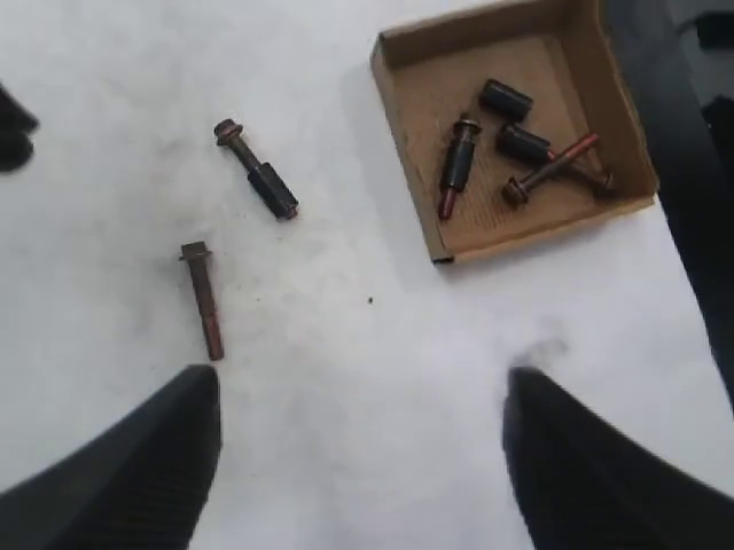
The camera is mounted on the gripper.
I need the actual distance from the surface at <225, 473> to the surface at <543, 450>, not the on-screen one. 29.7 centimetres
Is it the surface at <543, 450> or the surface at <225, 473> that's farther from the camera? the surface at <225, 473>
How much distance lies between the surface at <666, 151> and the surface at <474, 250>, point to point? 20.0 centimetres
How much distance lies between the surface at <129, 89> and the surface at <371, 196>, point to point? 17.0 centimetres
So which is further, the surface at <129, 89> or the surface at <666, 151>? the surface at <666, 151>
